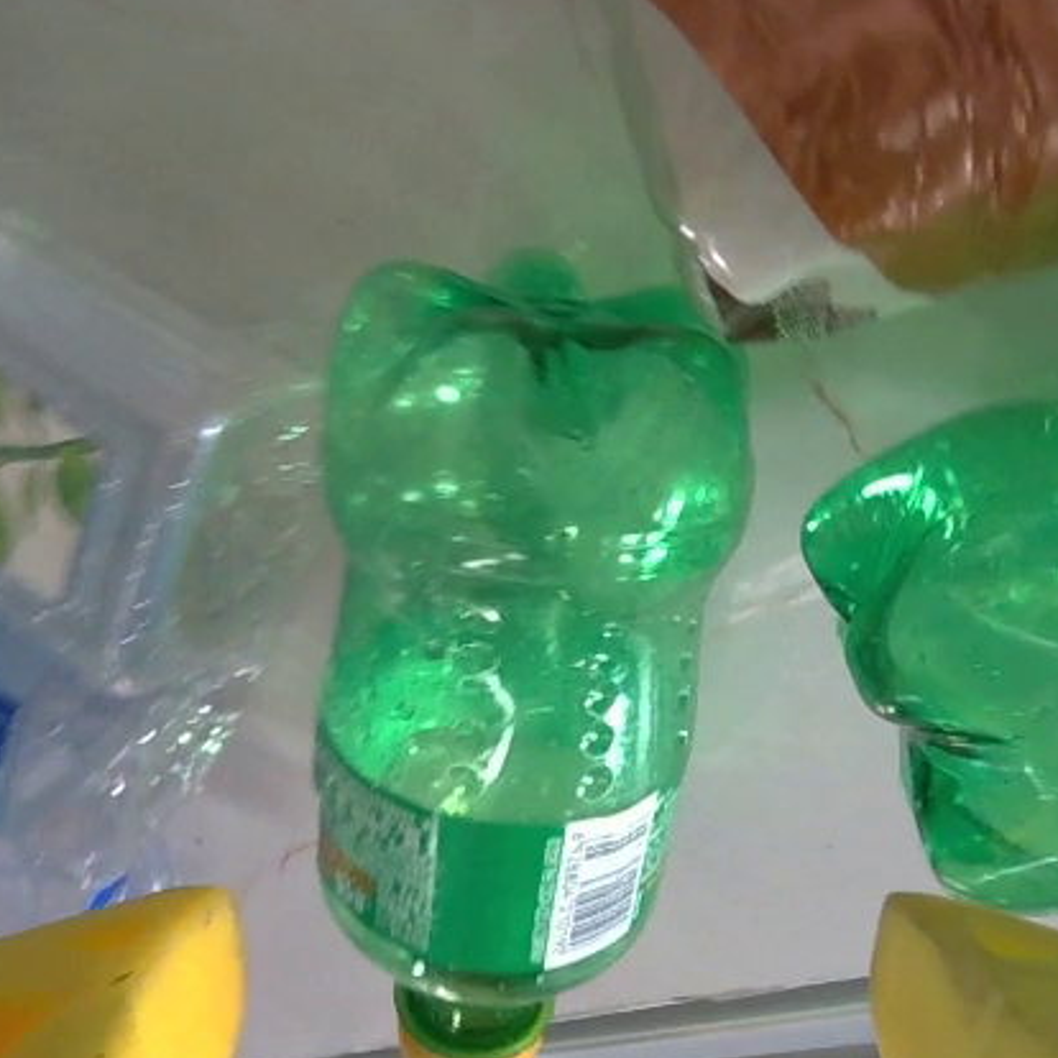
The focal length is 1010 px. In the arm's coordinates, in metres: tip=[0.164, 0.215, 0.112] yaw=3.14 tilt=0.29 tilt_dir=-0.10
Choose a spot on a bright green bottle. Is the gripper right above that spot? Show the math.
Bright green bottle: at (520, 658)
Spot straight below the gripper: (669, 673)
Error right in the picture ≈ -0.018 m
Error up in the picture ≈ 0.004 m
Picture right, in the arm's axes = (cos(yaw), sin(yaw)) = (cos(3.14), sin(3.14)) = (-1.000, 0.002)
Picture up, in the arm's axes = (-sin(yaw), cos(yaw)) = (-0.002, -1.000)
Move = error right × picture right + error up × picture up = -0.018 × (-1.000, 0.002) + 0.004 × (-0.002, -1.000) = (0.018, -0.004) m
New position = tip + move = (0.164, 0.215) + (0.018, -0.004) = (0.182, 0.211) m
Length of the move = √(0.018² + (-0.004)²) = 0.018 m
Lined up (within 0.02 m)? 0.018 < 0.02, so yes
